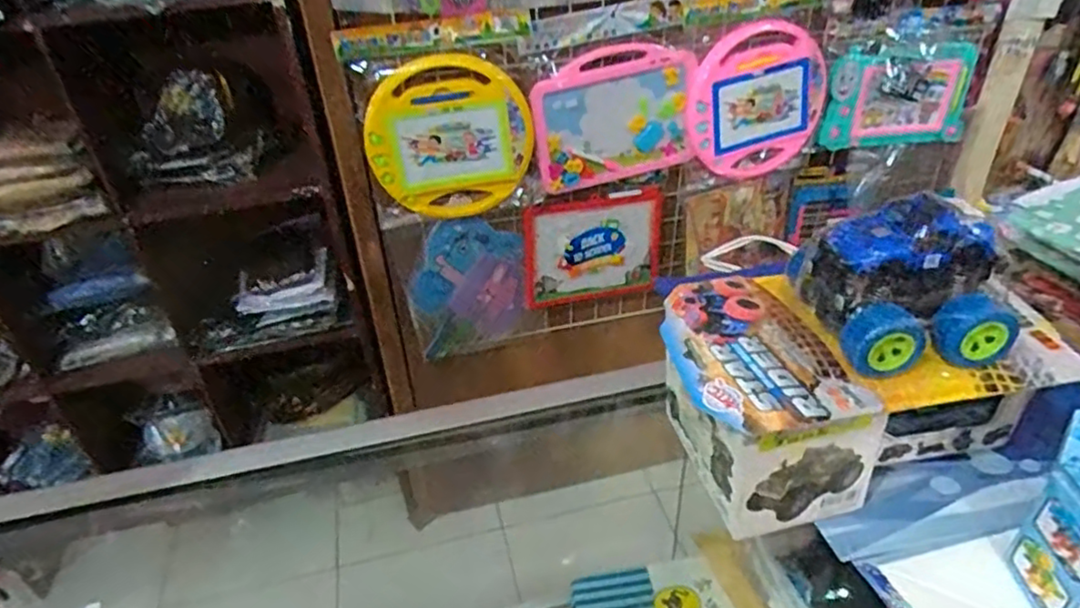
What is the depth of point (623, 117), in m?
1.190
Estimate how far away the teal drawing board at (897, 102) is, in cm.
129.7
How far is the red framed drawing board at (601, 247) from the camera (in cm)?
134.7
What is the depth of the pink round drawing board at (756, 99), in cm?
124.3
